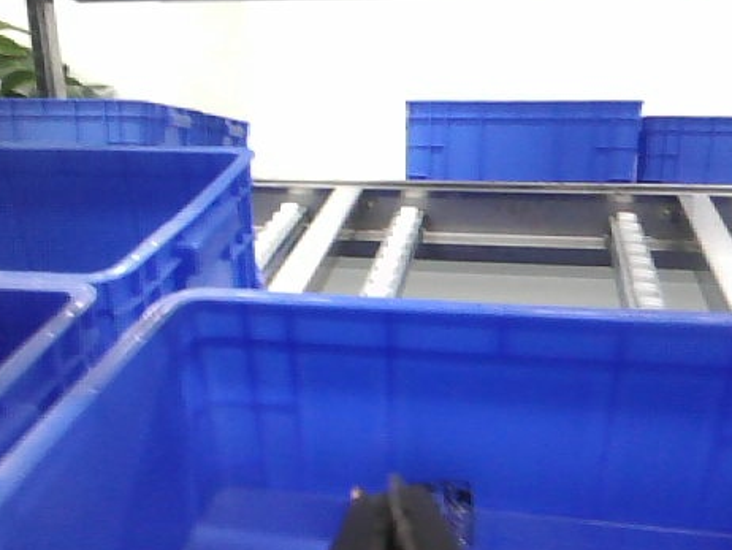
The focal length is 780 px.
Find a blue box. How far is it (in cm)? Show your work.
Pixel: (460, 140)
Edge pixels: (407, 141), (637, 141)
Span in pixels = 637 - 407 = 230 px
Real span ≈ 42.2 cm
Depth = focal length * real span / span in pixels = 780 * 42.2 / 230 = 143.1 cm
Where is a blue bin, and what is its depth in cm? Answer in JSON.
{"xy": [674, 473], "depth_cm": 50.0}
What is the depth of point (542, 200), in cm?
112.2
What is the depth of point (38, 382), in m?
0.44
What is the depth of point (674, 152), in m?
1.73
